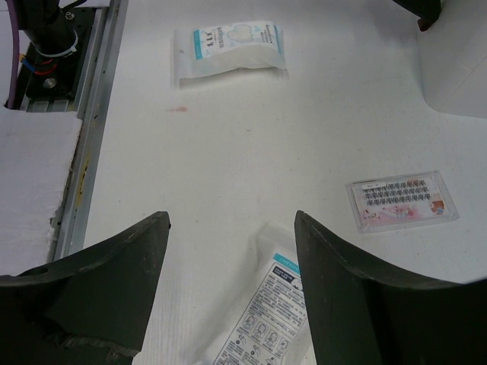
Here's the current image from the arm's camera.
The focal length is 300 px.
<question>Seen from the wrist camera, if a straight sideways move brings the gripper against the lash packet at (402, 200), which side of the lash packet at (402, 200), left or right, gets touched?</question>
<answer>left</answer>
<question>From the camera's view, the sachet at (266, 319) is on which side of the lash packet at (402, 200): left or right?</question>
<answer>left</answer>
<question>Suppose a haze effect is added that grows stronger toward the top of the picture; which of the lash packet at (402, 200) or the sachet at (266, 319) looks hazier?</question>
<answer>the lash packet</answer>
